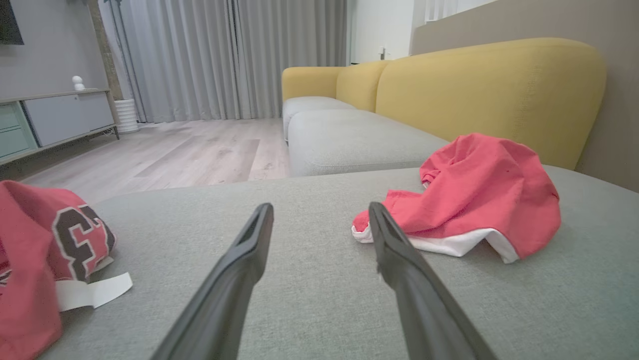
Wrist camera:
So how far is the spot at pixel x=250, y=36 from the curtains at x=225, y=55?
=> About 43.0 centimeters.
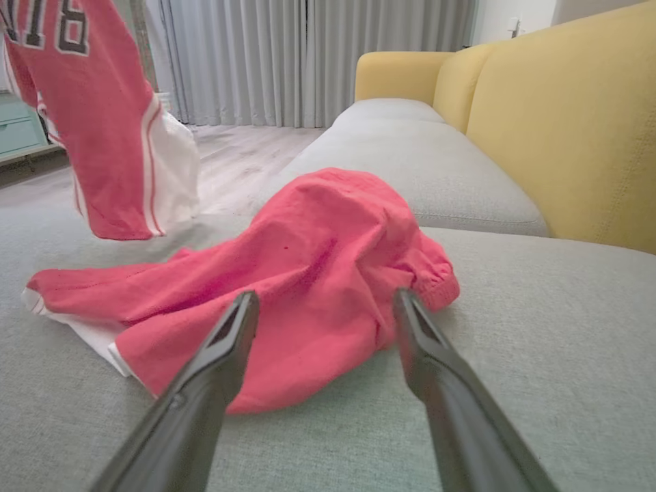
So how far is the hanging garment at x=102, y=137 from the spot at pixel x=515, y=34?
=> About 231.1 centimeters.
